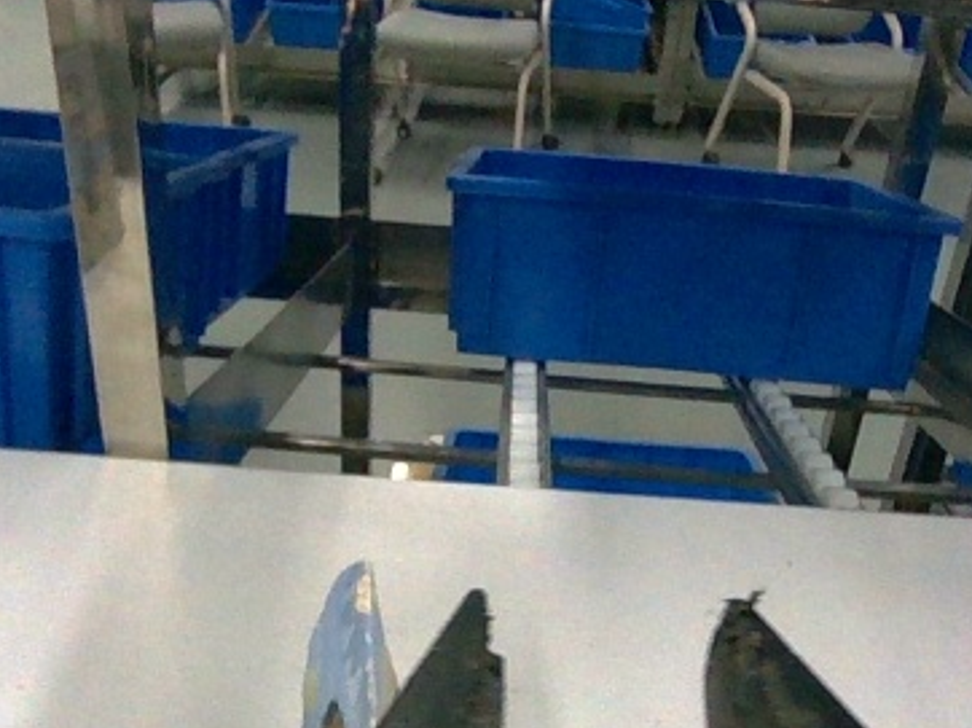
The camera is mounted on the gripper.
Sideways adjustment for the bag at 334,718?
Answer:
left: 58 mm
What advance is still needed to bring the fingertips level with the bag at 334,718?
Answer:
126 mm
